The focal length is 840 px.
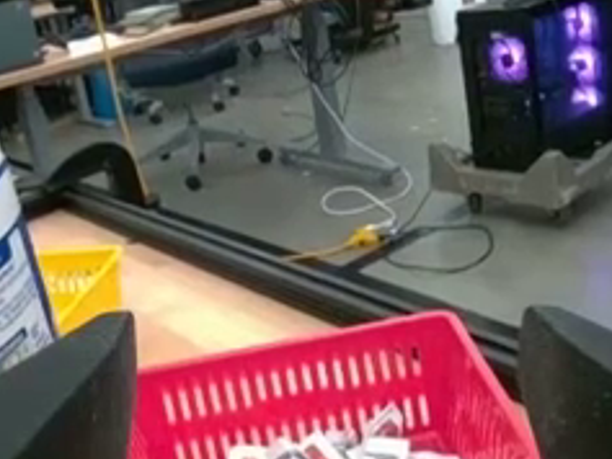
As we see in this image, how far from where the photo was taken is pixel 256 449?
0.35m

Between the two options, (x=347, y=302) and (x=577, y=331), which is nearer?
(x=577, y=331)

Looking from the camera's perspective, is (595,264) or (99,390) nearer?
(99,390)

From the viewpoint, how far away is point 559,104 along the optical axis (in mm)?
2378

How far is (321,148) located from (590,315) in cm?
135.9

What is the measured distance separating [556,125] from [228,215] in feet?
3.60

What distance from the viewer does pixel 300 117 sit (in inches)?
141.65

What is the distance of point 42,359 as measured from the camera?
0.09 meters

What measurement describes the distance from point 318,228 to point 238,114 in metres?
1.36

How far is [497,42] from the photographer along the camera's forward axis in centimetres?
234.0

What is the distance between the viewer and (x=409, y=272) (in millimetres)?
2226

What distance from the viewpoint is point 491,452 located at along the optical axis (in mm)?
314

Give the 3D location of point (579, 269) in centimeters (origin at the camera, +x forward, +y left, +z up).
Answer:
(208.7, -65.8, -9.6)

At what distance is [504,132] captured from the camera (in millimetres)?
2421

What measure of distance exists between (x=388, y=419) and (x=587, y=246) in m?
1.96

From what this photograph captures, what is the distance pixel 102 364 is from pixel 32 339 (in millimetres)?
129

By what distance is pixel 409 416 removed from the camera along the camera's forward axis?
1.216 ft

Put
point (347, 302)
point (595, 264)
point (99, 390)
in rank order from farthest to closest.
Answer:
point (595, 264), point (347, 302), point (99, 390)

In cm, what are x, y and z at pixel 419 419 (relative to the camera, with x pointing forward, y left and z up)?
(37.1, -4.8, -8.2)

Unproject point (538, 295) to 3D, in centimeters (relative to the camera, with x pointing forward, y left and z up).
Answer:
(201.5, -54.0, -15.3)

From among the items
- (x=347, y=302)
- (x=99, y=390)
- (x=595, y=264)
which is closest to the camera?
(x=99, y=390)

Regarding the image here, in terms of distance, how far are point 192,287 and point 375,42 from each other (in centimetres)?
399.0
